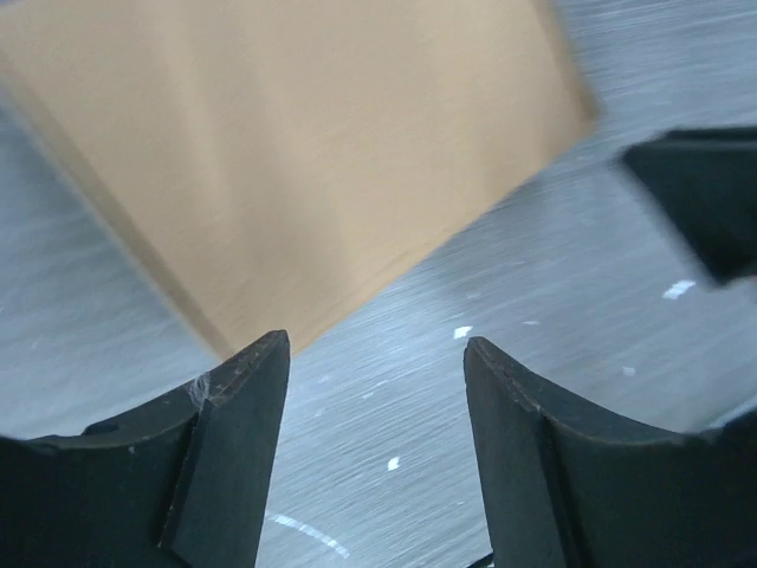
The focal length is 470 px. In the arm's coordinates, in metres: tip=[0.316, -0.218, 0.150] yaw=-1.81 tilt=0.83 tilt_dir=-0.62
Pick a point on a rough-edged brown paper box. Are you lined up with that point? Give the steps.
Rough-edged brown paper box: at (277, 153)
Where the gripper would land if lowered straight down: (308, 300)
Gap right in the picture ≈ -0.014 m
Gap up in the picture ≈ 0.069 m
Picture right, in the arm's axes = (cos(yaw), sin(yaw)) = (cos(-1.81), sin(-1.81)) = (-0.237, -0.972)
Picture up, in the arm's axes = (-sin(yaw), cos(yaw)) = (0.972, -0.237)
Move = gap right * picture right + gap up * picture up = -0.014 * (-0.237, -0.972) + 0.069 * (0.972, -0.237) = (0.070, -0.003) m
Target = tip + move = (0.316, -0.218) + (0.070, -0.003) = (0.386, -0.221) m
Distance to move = sqrt(0.070^2 + (-0.003)^2) = 0.070 m
Lined up (within 0.02 m)? 0.070 >= 0.02, so no
